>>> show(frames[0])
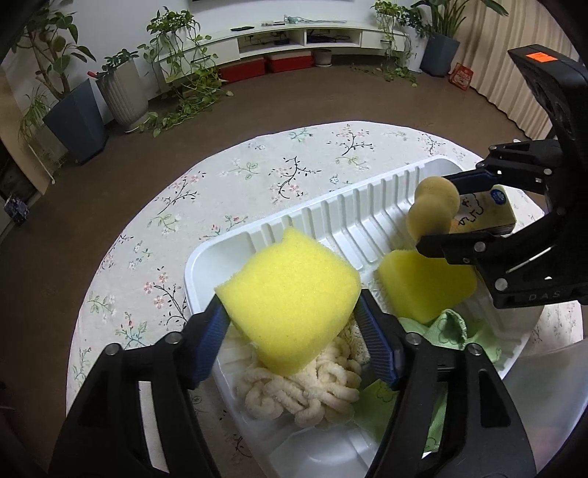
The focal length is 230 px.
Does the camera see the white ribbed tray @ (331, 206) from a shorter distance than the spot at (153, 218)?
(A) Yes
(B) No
A
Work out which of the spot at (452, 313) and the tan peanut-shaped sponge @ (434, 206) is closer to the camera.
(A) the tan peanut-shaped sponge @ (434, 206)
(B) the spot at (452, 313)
B
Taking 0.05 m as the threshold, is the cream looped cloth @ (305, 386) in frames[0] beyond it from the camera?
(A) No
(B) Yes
B
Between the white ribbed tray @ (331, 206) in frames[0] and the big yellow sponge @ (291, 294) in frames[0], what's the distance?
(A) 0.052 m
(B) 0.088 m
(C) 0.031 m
B
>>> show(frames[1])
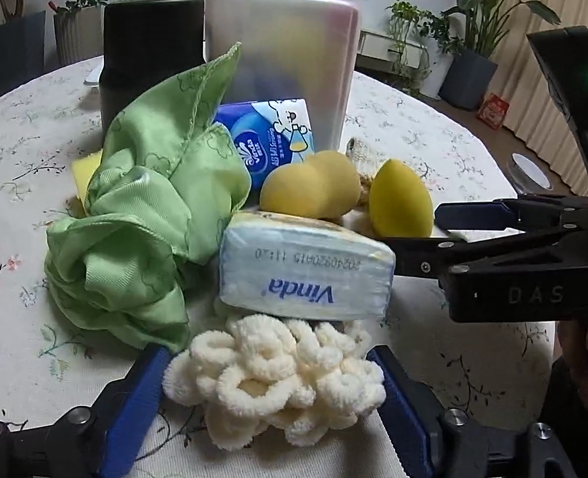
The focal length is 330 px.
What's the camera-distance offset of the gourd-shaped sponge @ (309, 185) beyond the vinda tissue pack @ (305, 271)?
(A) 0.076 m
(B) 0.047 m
A
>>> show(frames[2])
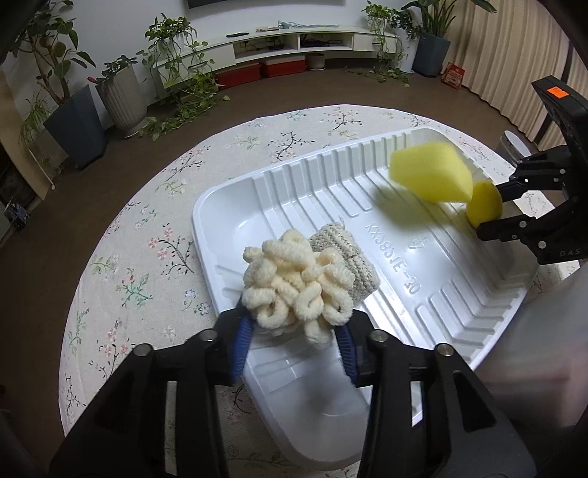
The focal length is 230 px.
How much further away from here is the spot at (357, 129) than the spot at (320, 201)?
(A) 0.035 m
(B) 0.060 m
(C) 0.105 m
B
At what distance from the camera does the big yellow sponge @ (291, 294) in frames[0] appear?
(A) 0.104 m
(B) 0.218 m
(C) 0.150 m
A
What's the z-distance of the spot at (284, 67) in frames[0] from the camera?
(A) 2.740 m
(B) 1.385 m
B
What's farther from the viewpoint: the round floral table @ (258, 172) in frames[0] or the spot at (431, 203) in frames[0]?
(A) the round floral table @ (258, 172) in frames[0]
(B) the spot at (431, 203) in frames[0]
A
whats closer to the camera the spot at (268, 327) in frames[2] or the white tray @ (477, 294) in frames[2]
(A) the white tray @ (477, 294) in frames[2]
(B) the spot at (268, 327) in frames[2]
B
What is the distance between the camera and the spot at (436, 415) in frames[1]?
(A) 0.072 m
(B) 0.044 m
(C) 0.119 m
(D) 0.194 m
A
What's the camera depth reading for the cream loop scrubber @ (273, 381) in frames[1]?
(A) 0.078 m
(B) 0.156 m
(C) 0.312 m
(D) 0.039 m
A
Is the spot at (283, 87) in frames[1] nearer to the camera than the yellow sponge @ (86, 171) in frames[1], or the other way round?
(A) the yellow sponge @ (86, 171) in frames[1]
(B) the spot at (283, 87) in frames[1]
A
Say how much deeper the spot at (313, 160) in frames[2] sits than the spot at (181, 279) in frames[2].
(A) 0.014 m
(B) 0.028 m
B
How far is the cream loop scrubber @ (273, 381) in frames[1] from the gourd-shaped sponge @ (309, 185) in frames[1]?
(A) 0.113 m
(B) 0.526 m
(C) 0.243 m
A
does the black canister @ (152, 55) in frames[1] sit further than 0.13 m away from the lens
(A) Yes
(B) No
A
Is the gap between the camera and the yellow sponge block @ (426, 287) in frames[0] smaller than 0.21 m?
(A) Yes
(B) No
A
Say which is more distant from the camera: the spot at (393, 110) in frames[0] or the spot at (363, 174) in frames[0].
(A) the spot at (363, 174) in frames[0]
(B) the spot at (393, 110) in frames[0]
B
